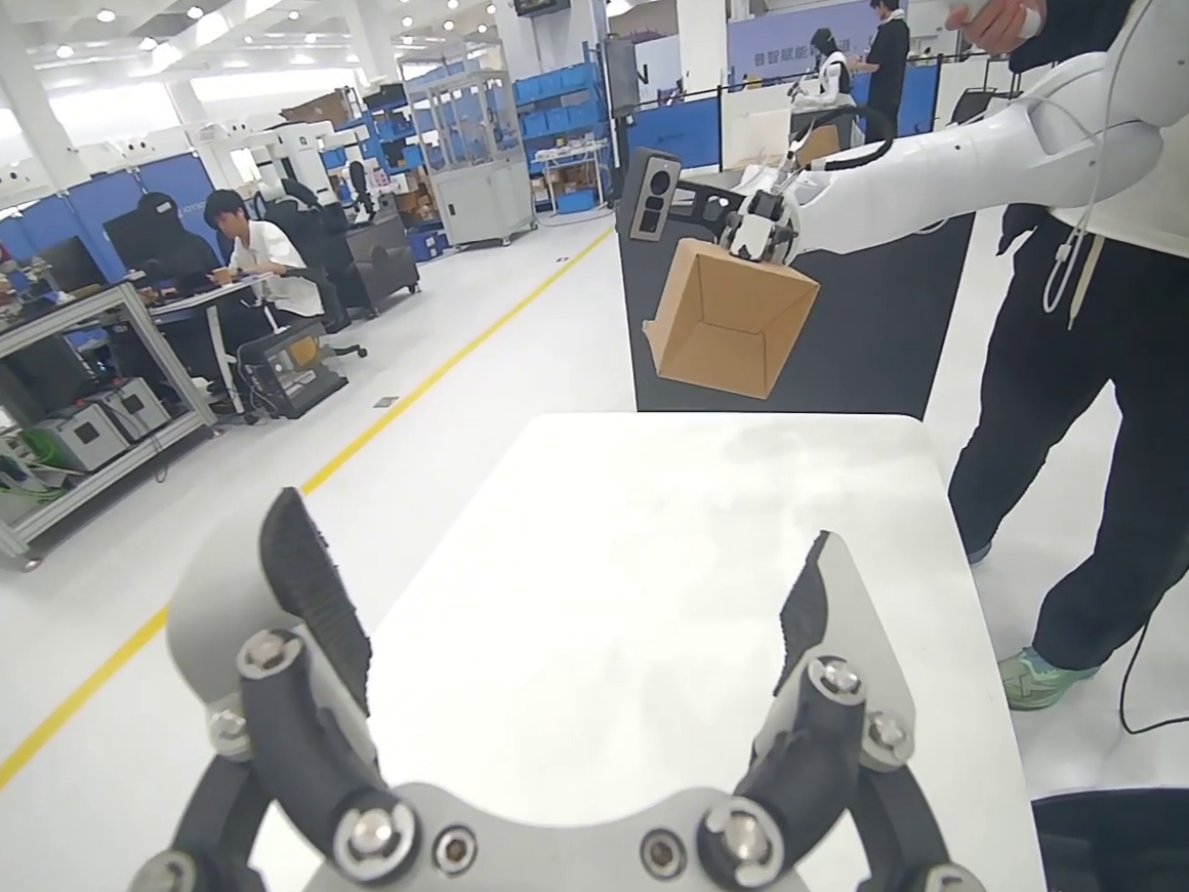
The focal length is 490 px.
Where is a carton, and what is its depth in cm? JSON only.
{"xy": [729, 315], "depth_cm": 32.0}
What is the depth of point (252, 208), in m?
3.352
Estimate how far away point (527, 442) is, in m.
0.820
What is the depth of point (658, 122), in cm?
532.8
